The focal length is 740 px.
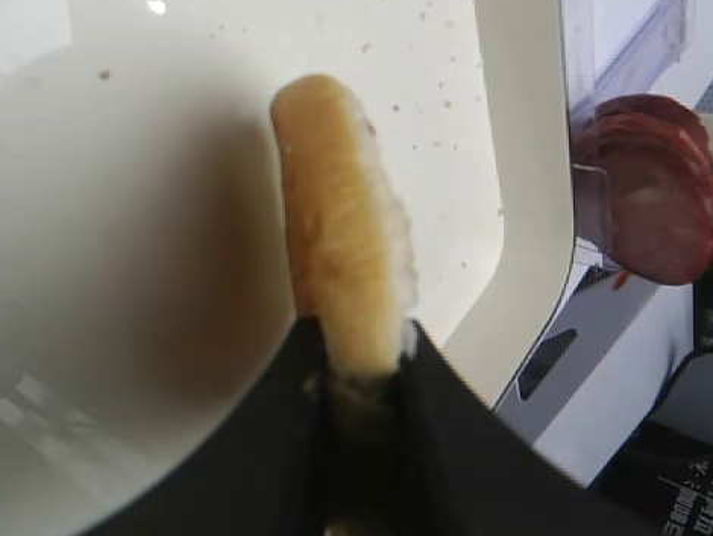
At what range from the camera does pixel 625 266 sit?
11.44 inches

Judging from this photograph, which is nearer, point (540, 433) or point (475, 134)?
point (475, 134)

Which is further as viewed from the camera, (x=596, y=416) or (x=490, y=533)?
(x=596, y=416)

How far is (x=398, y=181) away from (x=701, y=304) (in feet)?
1.056

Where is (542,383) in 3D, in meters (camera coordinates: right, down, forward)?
(0.117, 0.072, 0.480)

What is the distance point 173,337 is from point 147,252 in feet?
0.071

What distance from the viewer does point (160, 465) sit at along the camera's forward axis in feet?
0.553

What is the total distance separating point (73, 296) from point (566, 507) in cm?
10.1

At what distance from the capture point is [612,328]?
444mm

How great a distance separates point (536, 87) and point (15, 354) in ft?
0.568

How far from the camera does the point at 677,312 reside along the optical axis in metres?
0.447

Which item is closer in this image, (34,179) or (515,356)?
(34,179)

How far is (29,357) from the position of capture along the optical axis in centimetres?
13.5

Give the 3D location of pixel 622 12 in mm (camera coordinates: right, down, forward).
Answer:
(120, -114, 327)

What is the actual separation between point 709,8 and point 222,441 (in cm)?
44.4

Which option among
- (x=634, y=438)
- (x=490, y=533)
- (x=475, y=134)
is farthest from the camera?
(x=634, y=438)

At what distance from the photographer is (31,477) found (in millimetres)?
143

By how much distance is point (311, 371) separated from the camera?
0.099m

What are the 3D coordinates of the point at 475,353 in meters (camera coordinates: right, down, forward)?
(0.042, 0.029, 0.264)

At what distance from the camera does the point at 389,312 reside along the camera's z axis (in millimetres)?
101

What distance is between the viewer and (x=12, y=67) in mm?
117

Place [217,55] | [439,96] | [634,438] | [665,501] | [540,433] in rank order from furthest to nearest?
1. [665,501]
2. [634,438]
3. [540,433]
4. [439,96]
5. [217,55]

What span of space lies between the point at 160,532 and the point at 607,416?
18.59 inches
